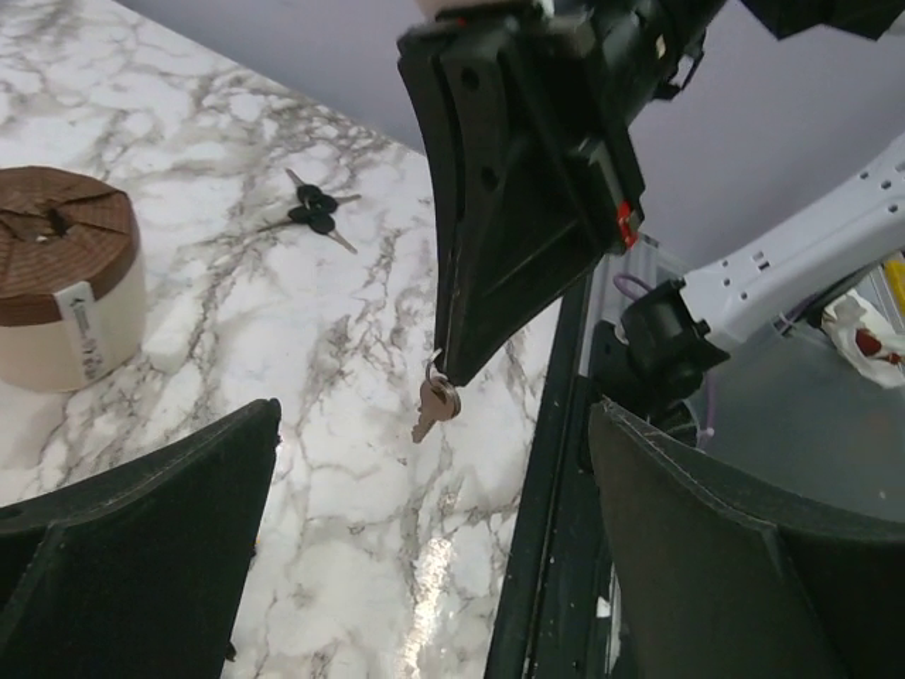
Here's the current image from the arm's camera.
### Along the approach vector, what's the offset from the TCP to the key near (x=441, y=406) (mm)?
48

